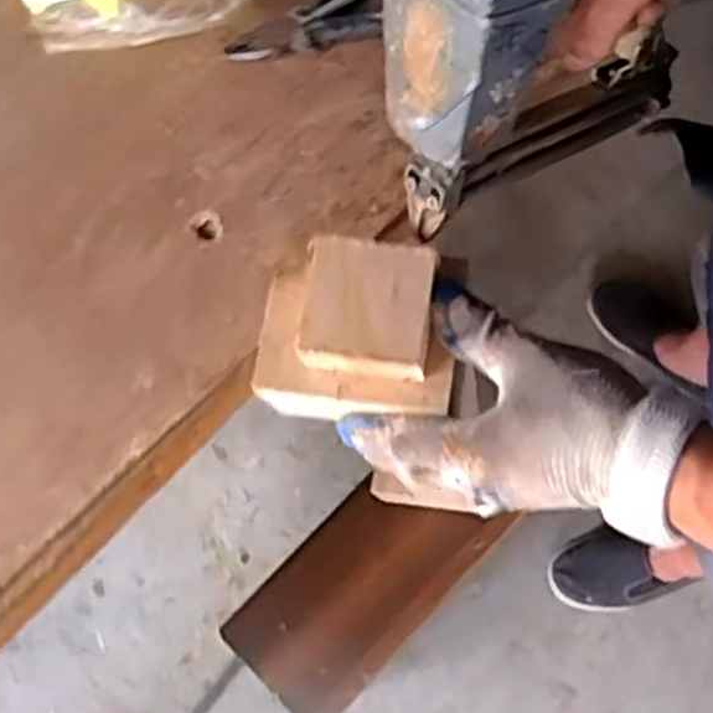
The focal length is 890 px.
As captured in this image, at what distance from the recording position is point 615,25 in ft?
1.27

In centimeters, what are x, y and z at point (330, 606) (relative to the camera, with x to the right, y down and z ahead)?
(-2.3, 29.0, 108.1)

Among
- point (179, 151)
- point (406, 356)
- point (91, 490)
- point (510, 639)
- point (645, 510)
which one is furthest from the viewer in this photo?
point (510, 639)

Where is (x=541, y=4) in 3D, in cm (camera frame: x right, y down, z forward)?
(7.6, -14.4, 35.1)

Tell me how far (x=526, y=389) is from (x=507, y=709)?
95.8 centimetres

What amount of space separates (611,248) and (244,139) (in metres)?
0.76

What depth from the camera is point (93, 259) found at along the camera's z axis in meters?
0.70

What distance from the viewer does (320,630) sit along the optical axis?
3.534 ft

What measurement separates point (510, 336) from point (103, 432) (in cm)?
32.8

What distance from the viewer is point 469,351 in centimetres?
44.8

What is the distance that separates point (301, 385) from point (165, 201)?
0.928 feet

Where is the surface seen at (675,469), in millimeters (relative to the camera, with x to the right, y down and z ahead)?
(142, 50, 381)

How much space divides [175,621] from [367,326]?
39.22 inches

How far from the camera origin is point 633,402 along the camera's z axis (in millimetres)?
404

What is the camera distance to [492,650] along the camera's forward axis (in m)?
1.26

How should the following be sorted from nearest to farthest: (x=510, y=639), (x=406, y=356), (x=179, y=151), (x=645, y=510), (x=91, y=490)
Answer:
(x=645, y=510) < (x=406, y=356) < (x=91, y=490) < (x=179, y=151) < (x=510, y=639)

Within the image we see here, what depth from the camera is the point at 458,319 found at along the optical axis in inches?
17.75

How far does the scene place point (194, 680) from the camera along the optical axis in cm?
132.1

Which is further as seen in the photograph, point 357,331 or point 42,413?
point 42,413

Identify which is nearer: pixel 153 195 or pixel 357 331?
pixel 357 331

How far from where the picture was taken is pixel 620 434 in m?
0.40

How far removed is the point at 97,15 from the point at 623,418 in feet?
1.61
